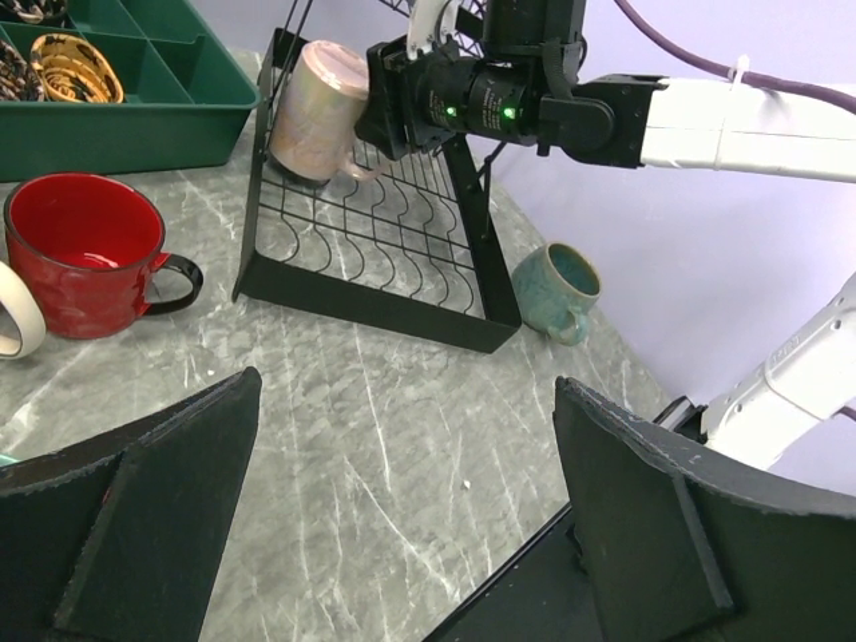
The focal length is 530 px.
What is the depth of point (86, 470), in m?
0.08
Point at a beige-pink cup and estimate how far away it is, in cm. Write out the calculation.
Location: (325, 94)
Opposite edges: (323, 40), (327, 179)
Size in the image = sqrt((327 - 323)**2 + (179 - 40)**2) = 139 px
True size ~ 13.7 cm
Distance from the camera = focal length * true size / size in the image = 530 * 13.7 / 139 = 52.2 cm
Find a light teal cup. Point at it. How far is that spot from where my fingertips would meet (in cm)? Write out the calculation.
Where the fingertips would meet: at (405, 386), depth ~ 14.9 cm
Light teal cup: at (557, 284), depth ~ 62.3 cm
Ahead = object depth - fingertip depth = 62.3 - 14.9 = 47.4 cm
Right of the fingertips ~ 16.2 cm
Down from the fingertips ~ -6.5 cm
Total distance = sqrt(ahead**2 + right**2 + down**2) = sqrt(47.4**2 + 16.2**2 + (-6.5)**2) = 50.5 cm
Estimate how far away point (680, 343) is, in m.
0.77
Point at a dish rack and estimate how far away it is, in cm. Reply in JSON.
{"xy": [396, 253], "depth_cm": 61.7}
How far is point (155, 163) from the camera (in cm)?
49.4
